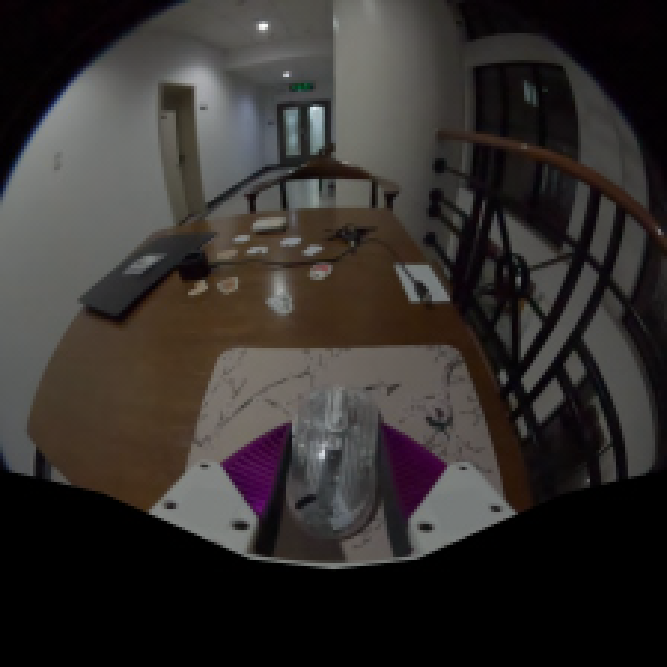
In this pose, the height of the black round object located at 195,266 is 3.2cm.
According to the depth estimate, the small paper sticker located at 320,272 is 39.1cm from the camera.
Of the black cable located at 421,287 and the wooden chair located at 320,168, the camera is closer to the black cable.
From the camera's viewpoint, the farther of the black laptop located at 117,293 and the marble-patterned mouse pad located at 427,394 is the black laptop.
